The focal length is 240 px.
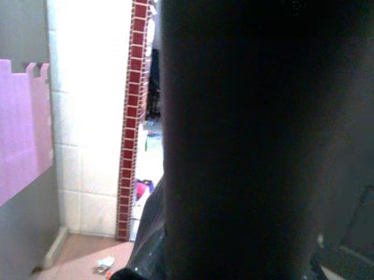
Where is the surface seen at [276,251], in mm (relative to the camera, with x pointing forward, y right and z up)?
(73, 28, -34)

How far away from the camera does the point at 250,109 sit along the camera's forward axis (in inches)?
2.39

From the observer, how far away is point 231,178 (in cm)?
6.6

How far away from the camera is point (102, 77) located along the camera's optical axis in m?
0.981

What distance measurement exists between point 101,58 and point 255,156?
102.0 cm

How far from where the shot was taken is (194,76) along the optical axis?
2.37 inches

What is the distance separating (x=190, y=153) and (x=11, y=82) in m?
0.817

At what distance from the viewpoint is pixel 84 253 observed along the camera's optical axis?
1105mm

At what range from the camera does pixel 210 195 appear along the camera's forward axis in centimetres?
6.9

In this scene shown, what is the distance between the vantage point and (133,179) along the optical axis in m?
1.109

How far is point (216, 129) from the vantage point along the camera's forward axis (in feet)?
0.208

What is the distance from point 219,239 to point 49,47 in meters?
1.049

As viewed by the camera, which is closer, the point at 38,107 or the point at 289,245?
the point at 289,245

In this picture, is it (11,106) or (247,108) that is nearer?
(247,108)

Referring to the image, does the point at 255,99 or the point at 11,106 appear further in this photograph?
the point at 11,106

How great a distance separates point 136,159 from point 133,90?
0.311 metres

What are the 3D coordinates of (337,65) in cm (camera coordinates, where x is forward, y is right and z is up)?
(5.8, 3.7, 1.8)
